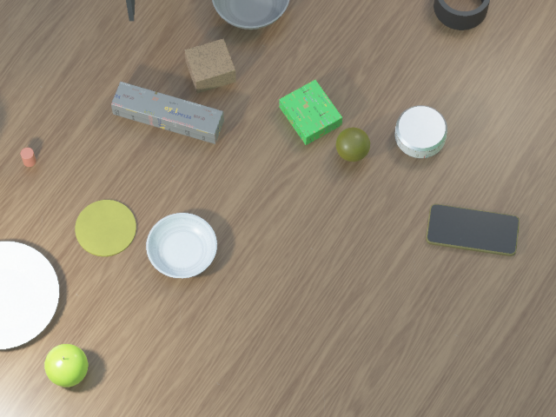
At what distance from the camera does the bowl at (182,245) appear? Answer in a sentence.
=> The range from the camera to the bowl at (182,245) is 8.4 feet.
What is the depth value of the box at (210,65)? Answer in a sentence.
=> The box at (210,65) appears at a camera distance of 8.7 feet.
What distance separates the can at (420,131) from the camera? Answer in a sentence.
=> The distance from the camera to the can at (420,131) is 8.6 feet.
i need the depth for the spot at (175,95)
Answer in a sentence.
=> The range from the camera to the spot at (175,95) is 8.8 feet.
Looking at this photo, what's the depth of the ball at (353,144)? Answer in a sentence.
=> The distance between the lens and the ball at (353,144) is 8.5 feet.
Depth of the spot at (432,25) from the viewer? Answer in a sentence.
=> The z-distance from the camera to the spot at (432,25) is 9.0 feet.
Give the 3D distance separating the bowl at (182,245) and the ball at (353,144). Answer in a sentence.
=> The 3D distance between the bowl at (182,245) and the ball at (353,144) comes to 1.1 feet.
